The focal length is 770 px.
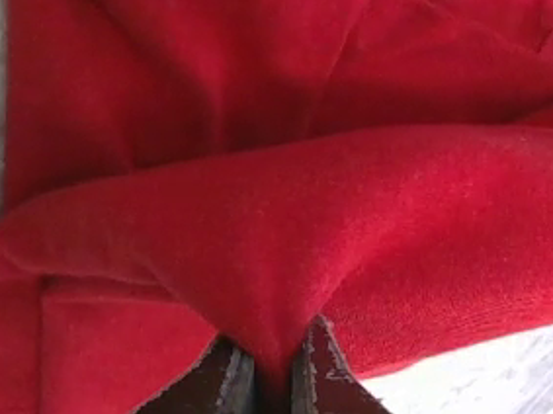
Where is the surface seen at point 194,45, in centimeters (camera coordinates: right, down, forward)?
(-2.0, -3.9, 19.0)

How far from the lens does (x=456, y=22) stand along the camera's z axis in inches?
9.81

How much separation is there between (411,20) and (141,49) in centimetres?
9.4

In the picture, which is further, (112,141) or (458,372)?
(458,372)

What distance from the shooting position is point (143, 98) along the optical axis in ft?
0.634

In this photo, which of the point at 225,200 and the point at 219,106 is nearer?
the point at 225,200

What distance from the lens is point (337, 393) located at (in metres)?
0.099

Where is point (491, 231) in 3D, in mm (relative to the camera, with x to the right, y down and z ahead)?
(49, 6, 172)

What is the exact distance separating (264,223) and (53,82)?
6.7 cm

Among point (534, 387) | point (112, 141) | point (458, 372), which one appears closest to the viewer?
point (112, 141)

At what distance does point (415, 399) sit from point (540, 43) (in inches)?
9.18

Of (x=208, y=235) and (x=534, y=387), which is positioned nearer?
(x=208, y=235)

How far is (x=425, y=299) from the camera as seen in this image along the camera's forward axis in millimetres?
163

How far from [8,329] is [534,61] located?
200mm

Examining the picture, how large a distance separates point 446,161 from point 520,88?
12.8 centimetres

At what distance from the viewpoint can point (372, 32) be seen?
0.232 metres

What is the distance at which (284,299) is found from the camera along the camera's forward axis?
13.4cm

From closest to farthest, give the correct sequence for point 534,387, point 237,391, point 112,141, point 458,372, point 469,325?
point 237,391 < point 469,325 < point 112,141 < point 458,372 < point 534,387

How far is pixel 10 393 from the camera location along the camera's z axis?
0.217 meters

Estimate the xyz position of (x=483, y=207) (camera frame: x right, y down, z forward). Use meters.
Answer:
(0.047, 0.000, 0.172)

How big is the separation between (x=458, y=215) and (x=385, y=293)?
0.085ft

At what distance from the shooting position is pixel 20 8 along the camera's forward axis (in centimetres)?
16.7

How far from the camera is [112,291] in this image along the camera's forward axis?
0.637ft
